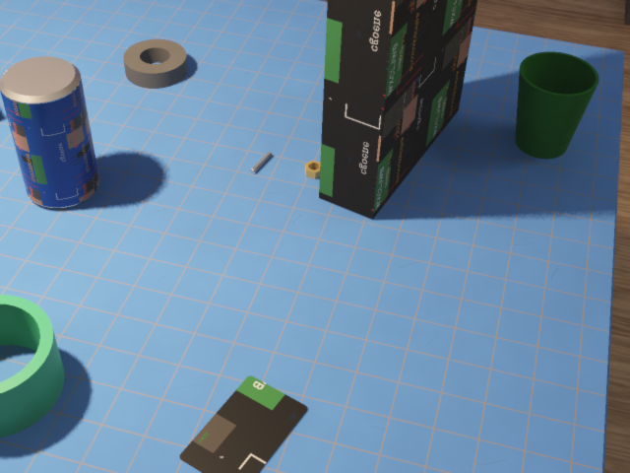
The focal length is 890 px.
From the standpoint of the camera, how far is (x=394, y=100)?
2.403 ft

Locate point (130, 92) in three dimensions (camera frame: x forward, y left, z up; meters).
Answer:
(0.934, 0.193, 0.151)

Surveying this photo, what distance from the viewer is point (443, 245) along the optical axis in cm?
78.3

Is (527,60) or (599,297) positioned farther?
(527,60)

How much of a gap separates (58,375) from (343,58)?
12.82 inches

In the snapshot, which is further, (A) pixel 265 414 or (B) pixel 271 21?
(B) pixel 271 21

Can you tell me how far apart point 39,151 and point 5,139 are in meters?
0.140

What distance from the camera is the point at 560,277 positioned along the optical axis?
76.0 cm

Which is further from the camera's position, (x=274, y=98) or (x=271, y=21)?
(x=271, y=21)

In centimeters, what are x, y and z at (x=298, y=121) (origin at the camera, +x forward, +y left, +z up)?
(90.6, 1.6, 11.6)

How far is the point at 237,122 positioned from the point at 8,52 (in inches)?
11.18

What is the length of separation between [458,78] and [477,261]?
8.22 inches

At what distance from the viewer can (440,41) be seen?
0.785 meters

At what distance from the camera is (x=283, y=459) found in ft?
2.049

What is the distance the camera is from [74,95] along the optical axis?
735 mm

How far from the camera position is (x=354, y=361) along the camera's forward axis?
689mm

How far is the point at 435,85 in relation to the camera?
82.1 centimetres
